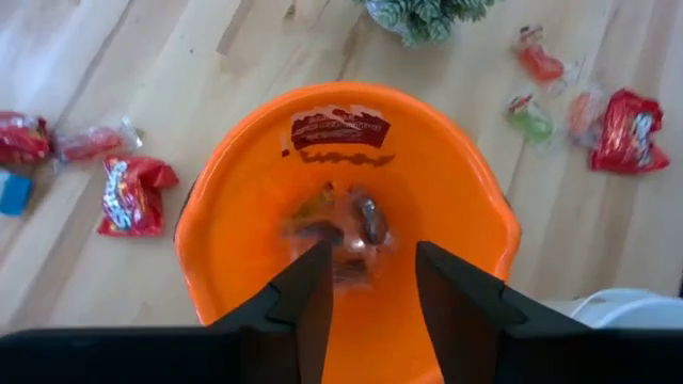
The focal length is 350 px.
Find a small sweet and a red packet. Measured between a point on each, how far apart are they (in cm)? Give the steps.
Small sweet: at (25, 139), depth ≈ 27.0 cm
Red packet: at (141, 175), depth ≈ 27.3 cm
Difference across the image ≈ 9.5 cm
Depth difference = 27.3 - 27.0 = 0.3 cm
Total distance = √(difference across the image² + depth difference²) = √(9.5² + 0.3²) = 9.5 cm
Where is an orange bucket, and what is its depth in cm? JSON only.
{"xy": [347, 133], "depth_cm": 22.4}
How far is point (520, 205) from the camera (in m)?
0.325
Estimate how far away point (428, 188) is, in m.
0.233
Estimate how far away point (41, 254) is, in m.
0.283
